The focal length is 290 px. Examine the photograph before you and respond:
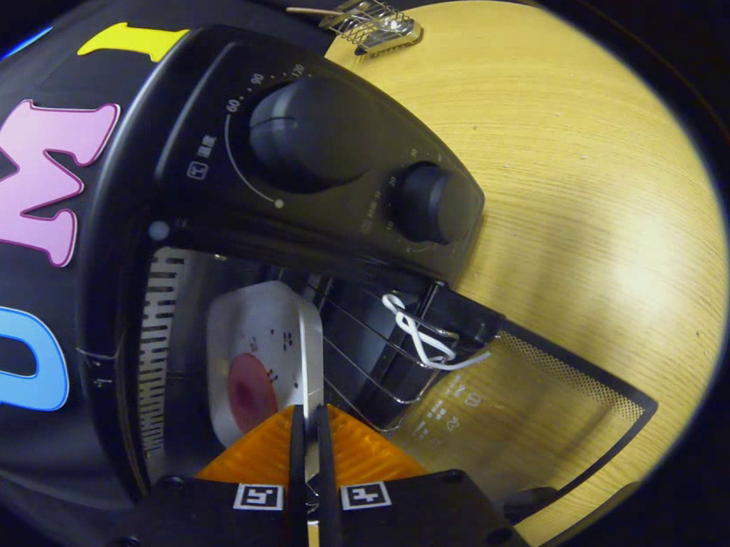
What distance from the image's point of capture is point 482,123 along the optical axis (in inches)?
7.42

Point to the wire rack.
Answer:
[359,359]

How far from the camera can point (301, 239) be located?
92 mm

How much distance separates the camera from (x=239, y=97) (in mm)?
60

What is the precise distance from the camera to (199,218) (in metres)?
0.067

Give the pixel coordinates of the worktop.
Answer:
(606,209)

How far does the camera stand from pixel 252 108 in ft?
0.209

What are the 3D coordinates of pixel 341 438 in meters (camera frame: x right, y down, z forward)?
(-0.007, 0.079, 0.102)

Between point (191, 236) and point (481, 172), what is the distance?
192mm

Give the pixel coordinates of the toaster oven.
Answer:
(306, 192)

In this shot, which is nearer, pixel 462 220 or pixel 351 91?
pixel 351 91

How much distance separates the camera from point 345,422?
11.7cm

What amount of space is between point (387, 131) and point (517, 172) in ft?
0.392

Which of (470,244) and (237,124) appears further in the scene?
(470,244)

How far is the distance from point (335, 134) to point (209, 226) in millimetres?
47

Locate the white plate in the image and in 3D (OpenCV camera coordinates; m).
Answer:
(262, 351), at (-0.063, 0.056, 0.167)

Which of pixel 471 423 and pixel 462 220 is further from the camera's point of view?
pixel 471 423

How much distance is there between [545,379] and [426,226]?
4.61 inches

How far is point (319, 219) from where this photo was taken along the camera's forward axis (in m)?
0.092

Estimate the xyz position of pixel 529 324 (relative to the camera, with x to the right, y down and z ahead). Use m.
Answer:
(0.097, 0.031, 0.147)

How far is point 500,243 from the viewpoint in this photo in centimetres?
17.0
